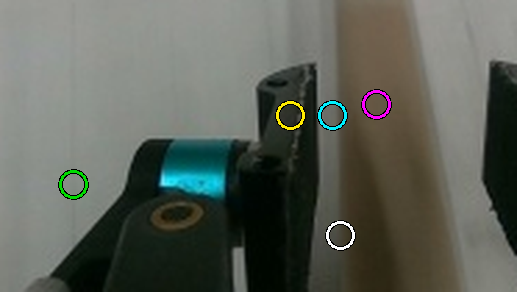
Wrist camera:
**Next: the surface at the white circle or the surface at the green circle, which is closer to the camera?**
Going with the surface at the white circle.

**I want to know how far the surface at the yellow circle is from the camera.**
Somewhere near 8.3 cm.

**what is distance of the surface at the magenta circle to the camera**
Roughly 11.5 cm from the viewpoint.

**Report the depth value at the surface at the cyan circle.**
The depth is 12.8 cm.

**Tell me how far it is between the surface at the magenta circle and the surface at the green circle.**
7.1 cm or so.

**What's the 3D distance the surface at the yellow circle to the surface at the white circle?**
Roughly 4.4 cm in a straight line.

